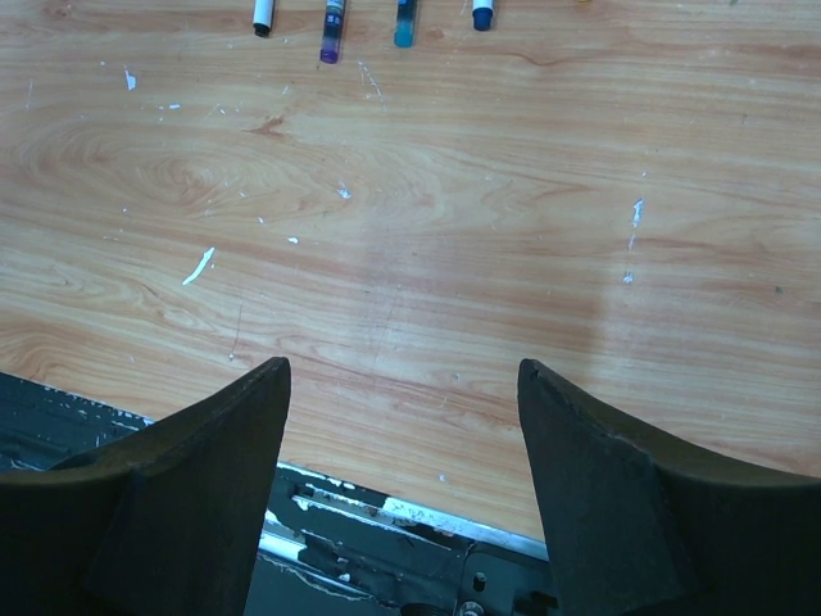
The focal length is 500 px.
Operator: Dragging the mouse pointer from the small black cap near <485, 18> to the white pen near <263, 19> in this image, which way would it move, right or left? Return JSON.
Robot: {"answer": "left"}
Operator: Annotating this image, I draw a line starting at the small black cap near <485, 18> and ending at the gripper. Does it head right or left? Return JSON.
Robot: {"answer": "left"}
